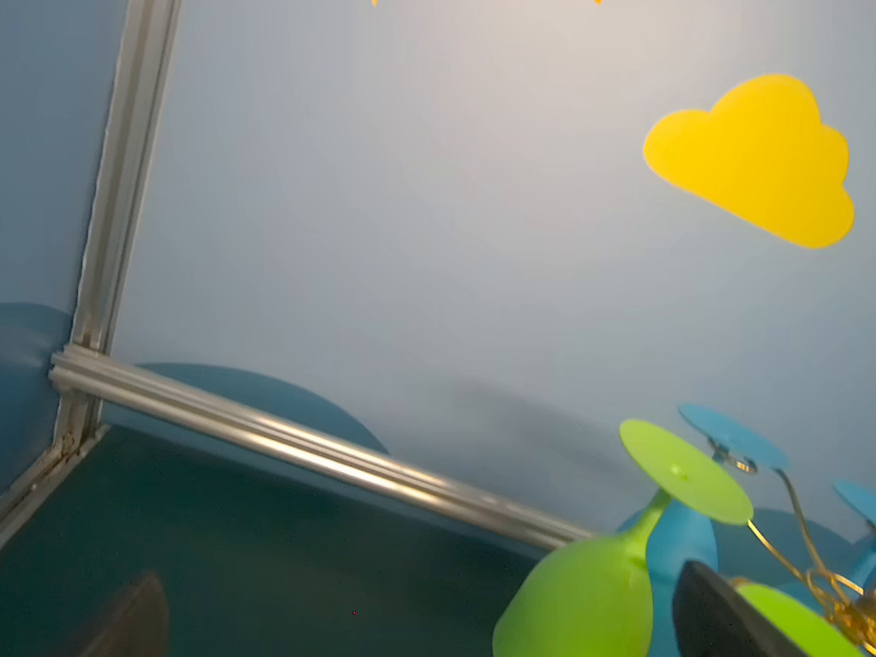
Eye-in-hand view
Determine the axial distance between the fingertips and the disc at (681, 469). No need to be exact.
143 millimeters

State whether the disc at (681, 469) appears left or right of the gripper.
right

